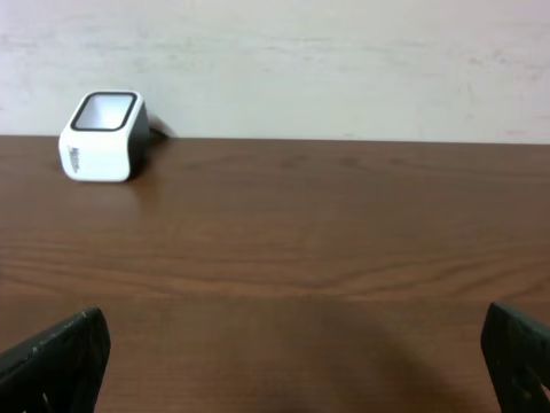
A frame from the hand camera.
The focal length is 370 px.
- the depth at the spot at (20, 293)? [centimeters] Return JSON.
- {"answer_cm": 33.3}
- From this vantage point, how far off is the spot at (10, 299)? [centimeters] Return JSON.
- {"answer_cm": 32.6}
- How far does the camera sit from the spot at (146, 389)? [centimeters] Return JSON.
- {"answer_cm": 25.5}
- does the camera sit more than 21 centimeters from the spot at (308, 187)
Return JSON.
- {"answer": true}
